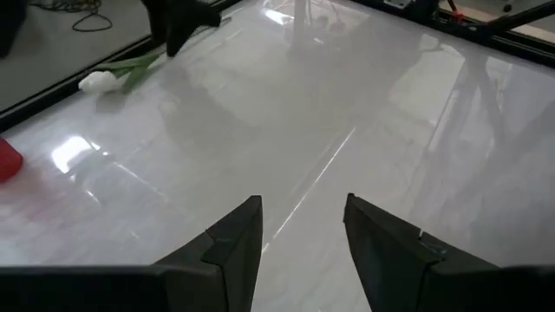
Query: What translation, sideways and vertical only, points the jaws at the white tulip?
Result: 11.1 in left; 0.8 in up
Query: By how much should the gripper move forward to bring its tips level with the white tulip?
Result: 13.4 in
